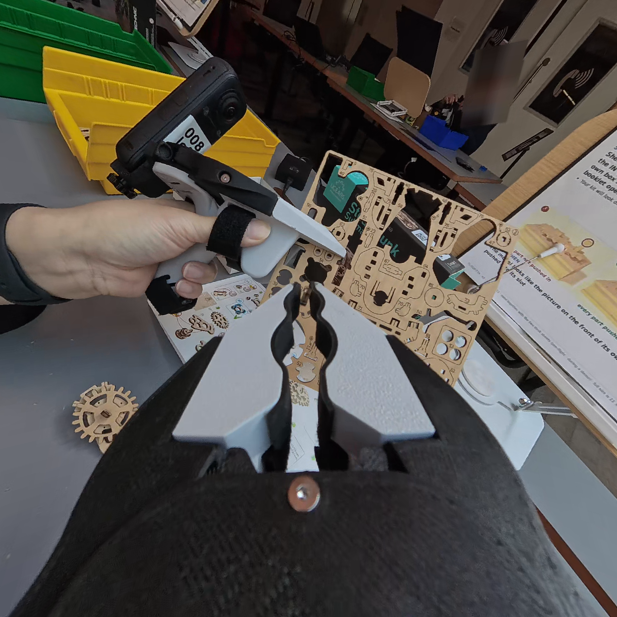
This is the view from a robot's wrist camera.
Pixel <38, 270> is how far from the camera? Answer: Pixel <38, 270> sits about 0.165 metres away.
Pixel <439, 441> is how far from the camera? Answer: Pixel <439, 441> sits about 0.063 metres away.
Pixel <232, 297> is how far from the camera? Answer: Pixel <232, 297> sits about 0.353 metres away.
Pixel <616, 94> is how far from the camera? Answer: Pixel <616, 94> sits about 2.791 metres away.
